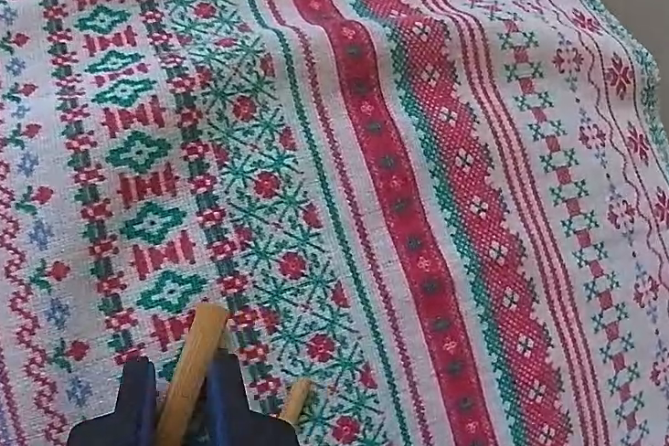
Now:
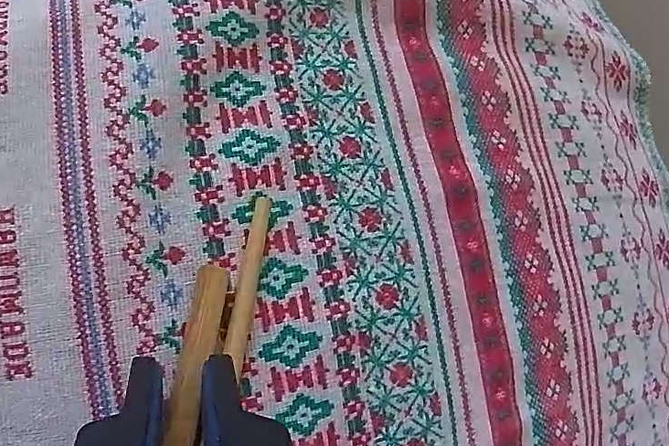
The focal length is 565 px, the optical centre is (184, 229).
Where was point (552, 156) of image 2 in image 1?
[547, 208]
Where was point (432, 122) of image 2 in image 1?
[394, 206]
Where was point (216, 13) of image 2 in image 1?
[116, 138]
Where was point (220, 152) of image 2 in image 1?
[139, 304]
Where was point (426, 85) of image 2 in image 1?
[383, 162]
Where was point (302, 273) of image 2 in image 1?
hidden
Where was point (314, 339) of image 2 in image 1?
out of view
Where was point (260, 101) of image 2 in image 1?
[180, 233]
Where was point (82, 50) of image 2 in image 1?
out of view
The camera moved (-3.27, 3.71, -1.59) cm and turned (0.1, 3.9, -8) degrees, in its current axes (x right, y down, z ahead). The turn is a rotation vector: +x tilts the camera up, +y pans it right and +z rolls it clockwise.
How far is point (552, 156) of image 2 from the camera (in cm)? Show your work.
In image 1: (547, 208)
Lens distortion: too large to triangulate
Depth: about 18.2 cm
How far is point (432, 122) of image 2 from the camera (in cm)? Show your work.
In image 1: (394, 206)
Lens distortion: too large to triangulate
Depth: about 17.1 cm
